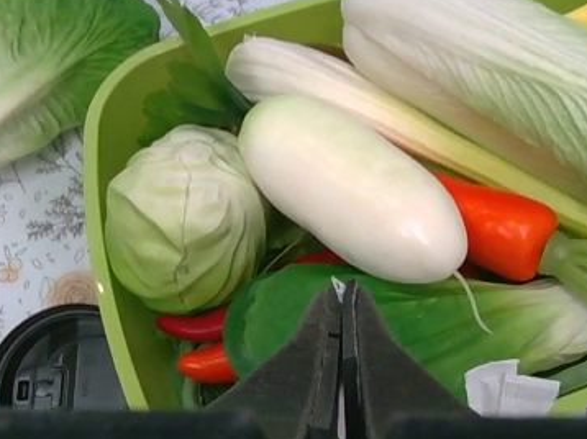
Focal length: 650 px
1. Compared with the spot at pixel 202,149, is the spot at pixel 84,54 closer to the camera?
no
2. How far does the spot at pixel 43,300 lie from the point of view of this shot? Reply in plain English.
Approximately 426 mm.
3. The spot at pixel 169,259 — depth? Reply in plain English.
It's 319 mm away.
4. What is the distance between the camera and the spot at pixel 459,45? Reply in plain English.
I'd estimate 304 mm.
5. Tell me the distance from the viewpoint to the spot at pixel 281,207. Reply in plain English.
The depth is 317 mm.
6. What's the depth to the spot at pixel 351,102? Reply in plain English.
It's about 343 mm away.
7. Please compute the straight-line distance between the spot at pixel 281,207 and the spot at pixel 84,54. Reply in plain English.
Around 197 mm.
